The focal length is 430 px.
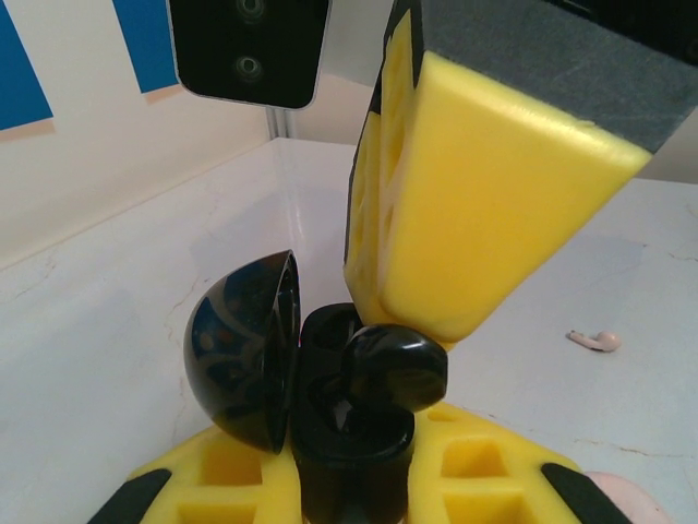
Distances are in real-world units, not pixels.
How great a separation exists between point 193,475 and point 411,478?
3.2 cm

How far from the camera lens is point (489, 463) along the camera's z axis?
70 millimetres

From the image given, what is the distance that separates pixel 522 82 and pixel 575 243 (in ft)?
1.368

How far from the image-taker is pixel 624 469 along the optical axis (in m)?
0.233

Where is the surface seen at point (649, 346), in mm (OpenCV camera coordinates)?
(216, 63, 307)

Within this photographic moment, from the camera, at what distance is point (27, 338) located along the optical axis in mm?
359

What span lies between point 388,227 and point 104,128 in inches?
24.15

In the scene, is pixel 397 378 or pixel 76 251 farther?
pixel 76 251

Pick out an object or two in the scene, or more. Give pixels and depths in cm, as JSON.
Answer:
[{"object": "black charging case", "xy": [347, 442], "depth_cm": 6.9}, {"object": "black earbud", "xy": [398, 365], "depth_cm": 6.3}]

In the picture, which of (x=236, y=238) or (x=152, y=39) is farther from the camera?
(x=152, y=39)

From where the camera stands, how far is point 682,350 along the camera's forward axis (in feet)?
0.986

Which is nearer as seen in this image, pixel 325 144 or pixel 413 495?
pixel 413 495

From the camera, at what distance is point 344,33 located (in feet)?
0.441

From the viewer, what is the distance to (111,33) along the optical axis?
1.779ft

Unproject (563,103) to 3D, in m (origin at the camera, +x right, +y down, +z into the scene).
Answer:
(0.031, -0.022, 0.061)

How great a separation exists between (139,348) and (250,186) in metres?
0.328

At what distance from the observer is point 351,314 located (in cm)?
9.0

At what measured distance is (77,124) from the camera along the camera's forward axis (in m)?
0.530
